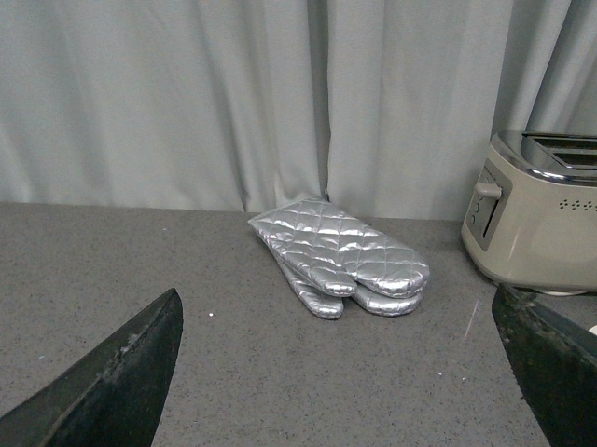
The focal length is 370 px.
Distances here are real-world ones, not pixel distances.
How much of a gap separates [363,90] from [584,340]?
0.530 metres

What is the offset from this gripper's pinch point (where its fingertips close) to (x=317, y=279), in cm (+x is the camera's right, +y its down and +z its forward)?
(1.4, 4.6, 36.9)

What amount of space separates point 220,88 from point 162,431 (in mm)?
479

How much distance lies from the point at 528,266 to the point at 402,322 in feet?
0.622

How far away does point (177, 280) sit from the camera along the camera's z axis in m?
0.529

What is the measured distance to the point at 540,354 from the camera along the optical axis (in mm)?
81

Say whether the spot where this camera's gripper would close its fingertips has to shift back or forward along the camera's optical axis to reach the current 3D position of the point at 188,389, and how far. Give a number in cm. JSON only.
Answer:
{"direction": "forward", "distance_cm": 28.3}

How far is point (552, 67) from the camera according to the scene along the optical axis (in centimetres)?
54.4

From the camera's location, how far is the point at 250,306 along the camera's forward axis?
490 mm

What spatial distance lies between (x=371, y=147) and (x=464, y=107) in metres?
0.149

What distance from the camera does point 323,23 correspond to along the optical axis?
21.01 inches

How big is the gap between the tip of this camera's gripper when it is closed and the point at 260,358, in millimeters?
348

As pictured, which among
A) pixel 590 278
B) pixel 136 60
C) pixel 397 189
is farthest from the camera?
pixel 397 189

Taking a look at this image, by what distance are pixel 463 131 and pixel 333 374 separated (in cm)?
42.1

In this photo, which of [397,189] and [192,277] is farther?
[397,189]

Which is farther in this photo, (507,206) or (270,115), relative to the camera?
(270,115)

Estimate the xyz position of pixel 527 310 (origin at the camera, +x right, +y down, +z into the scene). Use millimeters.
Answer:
(53, 19, 85)

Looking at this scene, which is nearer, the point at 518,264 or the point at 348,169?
the point at 518,264

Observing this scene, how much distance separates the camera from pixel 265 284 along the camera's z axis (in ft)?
1.736

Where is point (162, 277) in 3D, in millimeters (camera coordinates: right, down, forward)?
(-194, 70, 534)

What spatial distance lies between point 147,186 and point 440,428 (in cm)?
59.4

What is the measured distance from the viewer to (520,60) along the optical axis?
0.539m

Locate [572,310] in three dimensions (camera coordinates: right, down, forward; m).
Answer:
(0.372, 0.111, 0.500)

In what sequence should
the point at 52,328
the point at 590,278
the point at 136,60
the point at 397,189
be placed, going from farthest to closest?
the point at 397,189
the point at 136,60
the point at 590,278
the point at 52,328

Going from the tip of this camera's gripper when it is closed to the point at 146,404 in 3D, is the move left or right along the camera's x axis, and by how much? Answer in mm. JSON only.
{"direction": "left", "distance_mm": 43}

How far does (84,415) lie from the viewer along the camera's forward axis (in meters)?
0.061

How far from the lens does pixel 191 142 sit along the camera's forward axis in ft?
2.057
